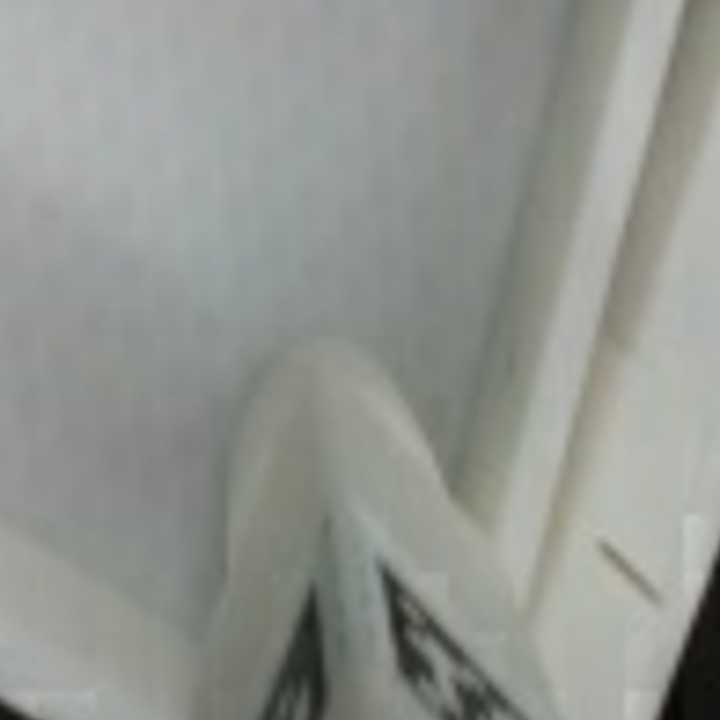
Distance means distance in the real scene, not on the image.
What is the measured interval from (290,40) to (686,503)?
0.235 ft

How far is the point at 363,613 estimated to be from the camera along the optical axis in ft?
0.321

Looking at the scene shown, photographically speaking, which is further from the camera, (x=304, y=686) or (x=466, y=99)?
(x=466, y=99)

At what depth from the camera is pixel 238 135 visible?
0.183 meters

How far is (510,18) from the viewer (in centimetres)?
18.5

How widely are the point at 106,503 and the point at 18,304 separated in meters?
0.022

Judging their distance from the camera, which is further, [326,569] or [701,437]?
[701,437]

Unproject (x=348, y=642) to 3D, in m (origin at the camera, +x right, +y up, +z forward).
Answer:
(-0.001, -0.013, 0.095)

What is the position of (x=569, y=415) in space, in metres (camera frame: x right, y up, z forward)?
(0.030, -0.004, 0.165)

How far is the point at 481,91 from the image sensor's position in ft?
0.611

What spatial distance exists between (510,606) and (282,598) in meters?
0.034

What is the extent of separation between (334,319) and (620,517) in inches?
1.93

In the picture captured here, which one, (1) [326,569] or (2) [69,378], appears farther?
(2) [69,378]

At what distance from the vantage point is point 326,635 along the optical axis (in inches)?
3.97

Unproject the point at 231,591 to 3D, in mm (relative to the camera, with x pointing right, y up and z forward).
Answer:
(-17, -18, 156)

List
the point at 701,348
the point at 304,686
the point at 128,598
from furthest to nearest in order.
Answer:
the point at 128,598 > the point at 701,348 > the point at 304,686

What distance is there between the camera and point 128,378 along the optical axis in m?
0.184

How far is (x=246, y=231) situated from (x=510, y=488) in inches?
1.92

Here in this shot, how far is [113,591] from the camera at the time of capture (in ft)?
0.609

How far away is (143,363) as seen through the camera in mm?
184

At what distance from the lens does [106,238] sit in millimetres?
182

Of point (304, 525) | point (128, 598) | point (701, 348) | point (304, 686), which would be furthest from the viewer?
point (128, 598)

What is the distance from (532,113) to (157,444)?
6.7 centimetres
